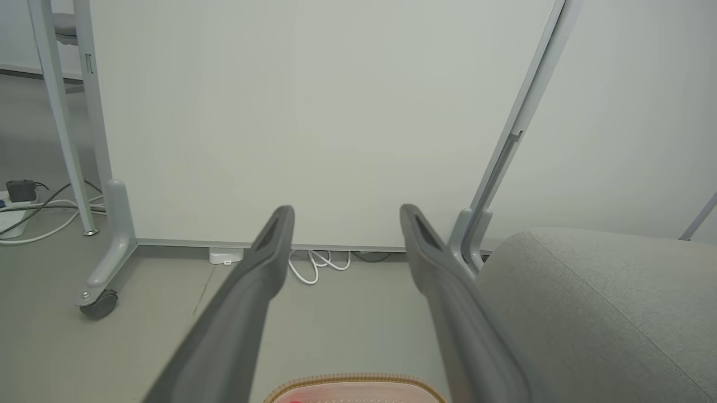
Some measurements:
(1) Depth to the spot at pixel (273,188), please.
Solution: The spot at pixel (273,188) has a depth from the camera of 709 mm.
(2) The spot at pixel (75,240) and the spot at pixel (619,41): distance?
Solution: The spot at pixel (75,240) and the spot at pixel (619,41) sit about 1604 mm from each other.
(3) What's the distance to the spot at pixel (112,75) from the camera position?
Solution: The picture puts the spot at pixel (112,75) at a depth of 524 mm.
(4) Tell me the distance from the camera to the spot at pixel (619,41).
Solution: The range from the camera to the spot at pixel (619,41) is 682 mm.
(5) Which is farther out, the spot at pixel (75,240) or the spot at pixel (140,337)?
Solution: Of the spot at pixel (75,240) and the spot at pixel (140,337), the camera is farther from the spot at pixel (75,240).
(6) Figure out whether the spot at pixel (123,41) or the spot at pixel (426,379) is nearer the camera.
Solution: Looking at the spot at pixel (426,379) and the spot at pixel (123,41), the camera sits closer to the spot at pixel (123,41).
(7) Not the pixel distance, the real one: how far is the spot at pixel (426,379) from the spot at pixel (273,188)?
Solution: The vector from the spot at pixel (426,379) to the spot at pixel (273,188) has a length of 578 mm.
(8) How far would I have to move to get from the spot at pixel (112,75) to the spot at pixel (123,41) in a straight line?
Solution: Taking depth into account, the spot at pixel (112,75) and the spot at pixel (123,41) are 73 mm apart.
